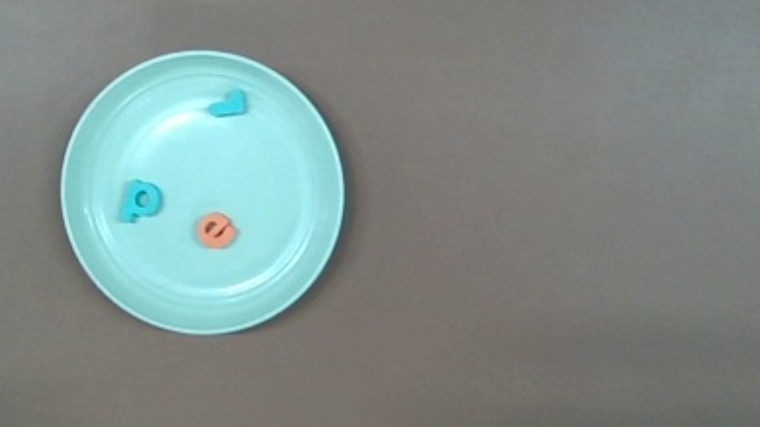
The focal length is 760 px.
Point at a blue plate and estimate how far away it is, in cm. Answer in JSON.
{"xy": [202, 177], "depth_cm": 54.7}
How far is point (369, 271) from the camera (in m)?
0.553
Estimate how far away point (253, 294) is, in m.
0.548
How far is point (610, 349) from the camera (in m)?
0.552
